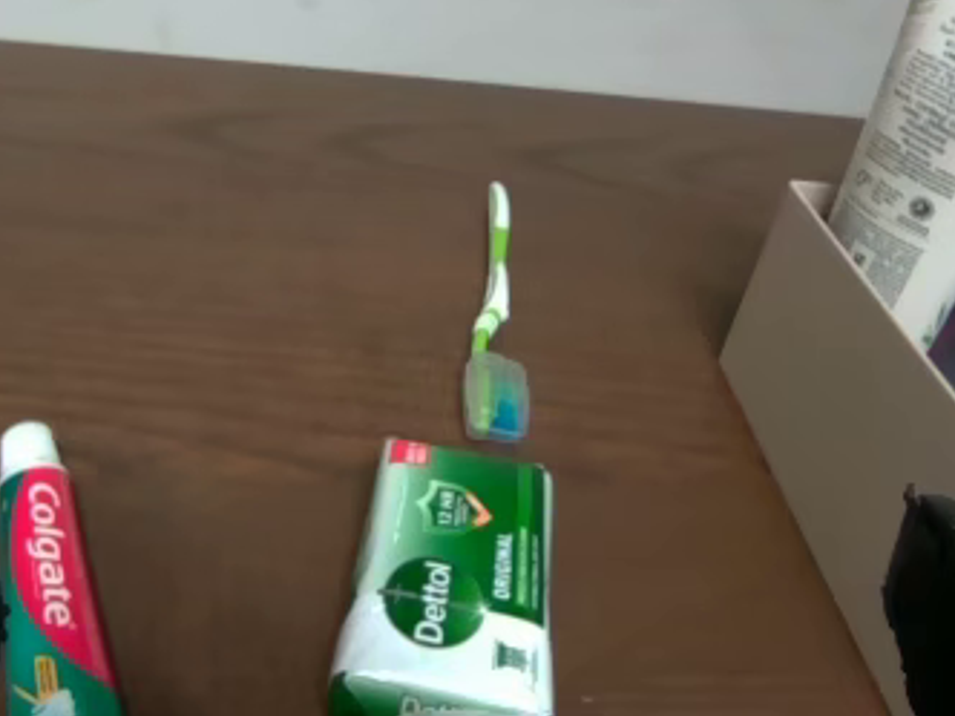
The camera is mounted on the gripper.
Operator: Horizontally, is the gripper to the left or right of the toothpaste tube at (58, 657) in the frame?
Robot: Right
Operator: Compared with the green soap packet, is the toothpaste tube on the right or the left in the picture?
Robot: Left
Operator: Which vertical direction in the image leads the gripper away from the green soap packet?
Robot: Up
